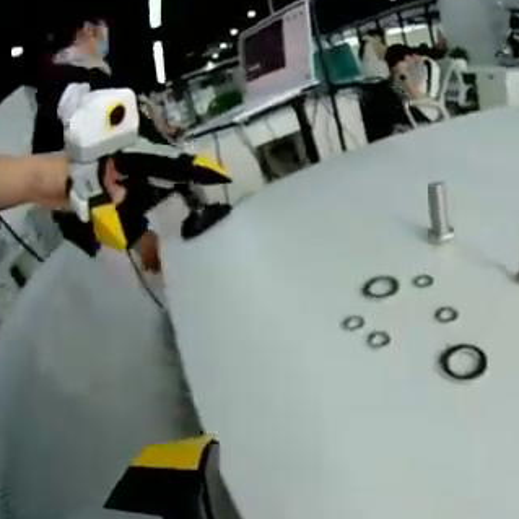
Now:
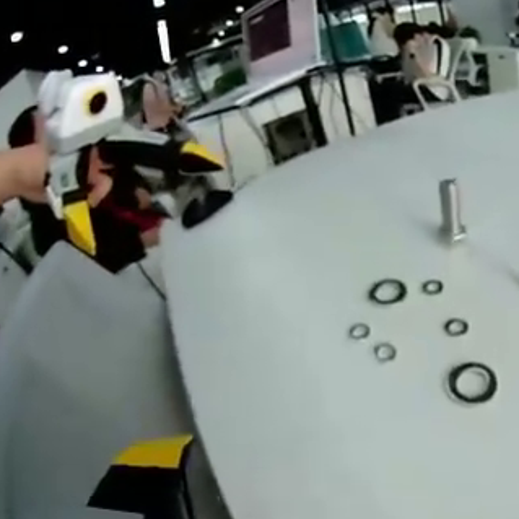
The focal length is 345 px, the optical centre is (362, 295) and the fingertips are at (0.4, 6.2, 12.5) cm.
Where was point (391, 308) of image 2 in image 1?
[384, 301]
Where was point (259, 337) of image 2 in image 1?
[259, 333]
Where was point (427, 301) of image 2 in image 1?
[418, 293]
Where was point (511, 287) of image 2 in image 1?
[498, 278]
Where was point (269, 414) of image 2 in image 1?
[270, 401]
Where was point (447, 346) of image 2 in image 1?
[438, 332]
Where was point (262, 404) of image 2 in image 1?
[263, 393]
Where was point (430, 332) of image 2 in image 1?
[421, 320]
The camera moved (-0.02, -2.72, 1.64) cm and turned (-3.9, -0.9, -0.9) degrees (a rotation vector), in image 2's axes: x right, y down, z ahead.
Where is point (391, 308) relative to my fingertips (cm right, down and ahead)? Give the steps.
In image 1: (384, 301)
Lens distortion: small
Corrected for the turn = (384, 301) rotated by (3.9, 0.9, 0.9) degrees = (390, 278)
Shift in y = 278 - 308 = -30 px
Pixels from centre = 278 - 295 = -17 px
Depth = (focal length × move down - pixels from centre × move ahead) / shift = (345 × (-2.72) - (-17) × 1.64) / (-30) = (-938.4 - (-27.88)) / (-30) = -910.52 / (-30) = 30.4 cm
Right of the camera = (x - centre x) × depth / focal length = (391 - 362) × 30.4 / 345 = 2.6 cm
Down from the camera = (y - centre y) × depth / focal length = (308 - 295) × 30.4 / 345 = 1.1 cm
From the fingertips = (right, down, depth) - fingertips = (2.6, 1.1, 30.4) - (0.4, 6.2, 12.5) = (2.2, -5.1, 17.9) cm
If I closed now, would that point be between the fingertips? no
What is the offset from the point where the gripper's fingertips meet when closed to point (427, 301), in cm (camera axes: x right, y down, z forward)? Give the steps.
In image 1: (418, 293)
Lens distortion: small
Corrected for the turn = (418, 293) rotated by (3.9, 0.9, 0.9) degrees = (424, 270)
Shift in y = 270 - 301 = -31 px
Pixels from centre = 270 - 295 = -25 px
Depth = (focal length × move down - pixels from centre × move ahead) / shift = (345 × (-2.72) - (-25) × 1.64) / (-31) = (-938.4 - (-41)) / (-31) = -897.4 / (-31) = 28.9 cm
Right of the camera = (x - centre x) × depth / focal length = (427 - 362) × 28.9 / 345 = 5.4 cm
Down from the camera = (y - centre y) × depth / focal length = (301 - 295) × 28.9 / 345 = 0.5 cm
From the fingertips = (right, down, depth) - fingertips = (5.4, 0.5, 28.9) - (0.4, 6.2, 12.5) = (5.0, -5.7, 16.4) cm
If I closed now, would that point be between the fingertips? no
